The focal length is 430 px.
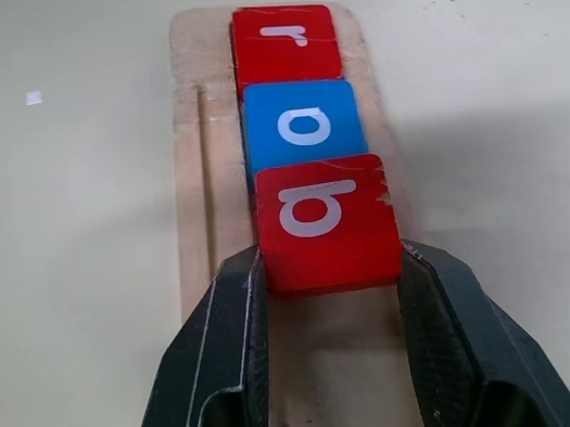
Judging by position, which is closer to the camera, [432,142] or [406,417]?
[406,417]

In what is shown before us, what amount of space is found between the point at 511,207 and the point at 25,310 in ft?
0.434

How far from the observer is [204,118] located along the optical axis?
0.422ft

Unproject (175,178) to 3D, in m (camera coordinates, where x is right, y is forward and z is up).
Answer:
(-0.031, 0.120, 0.010)

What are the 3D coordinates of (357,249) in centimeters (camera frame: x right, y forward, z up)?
(1.6, 9.2, -0.8)

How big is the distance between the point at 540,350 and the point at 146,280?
86 mm

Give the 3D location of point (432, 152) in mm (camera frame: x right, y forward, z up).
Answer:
(44, 128, 18)

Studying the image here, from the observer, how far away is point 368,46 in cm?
14.7

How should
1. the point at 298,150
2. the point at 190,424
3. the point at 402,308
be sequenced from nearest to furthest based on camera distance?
the point at 190,424 < the point at 402,308 < the point at 298,150

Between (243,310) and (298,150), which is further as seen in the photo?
(298,150)

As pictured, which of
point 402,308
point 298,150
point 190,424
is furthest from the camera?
point 298,150

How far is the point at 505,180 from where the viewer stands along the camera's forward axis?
12.5cm

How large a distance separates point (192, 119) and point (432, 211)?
75 millimetres

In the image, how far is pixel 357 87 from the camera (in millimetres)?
139

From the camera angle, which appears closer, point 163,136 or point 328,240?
point 328,240

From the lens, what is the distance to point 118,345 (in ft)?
0.329

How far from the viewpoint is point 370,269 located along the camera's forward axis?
0.296 ft

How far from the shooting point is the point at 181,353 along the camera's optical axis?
0.064 meters

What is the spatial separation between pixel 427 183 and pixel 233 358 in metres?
0.084

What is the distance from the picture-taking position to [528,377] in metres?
0.058

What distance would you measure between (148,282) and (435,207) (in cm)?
8.0

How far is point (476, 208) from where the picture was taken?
0.121 meters

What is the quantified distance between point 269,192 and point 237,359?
0.047 meters
